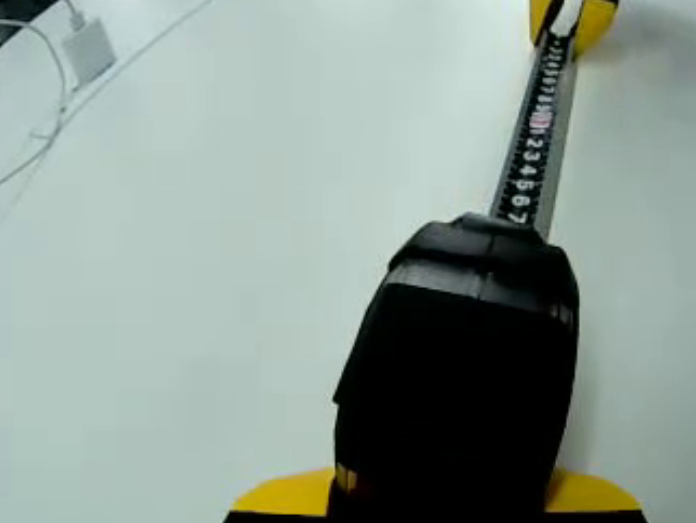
(1) Checking: how far is the case seen at (457, 383) from my camera right now in metres?
Solution: 0.073 m.
(2) Tell me the distance between the case seen at (457, 383) and the point at (78, 297). Measure in metres.
Solution: 0.221 m.
(3) Give me the depth of the point at (132, 361). Measure in metres.
Solution: 0.189 m.
(4) Judging from the image, how far is the point at (132, 361) from the point at (387, 16) in metres?
Solution: 0.313 m.
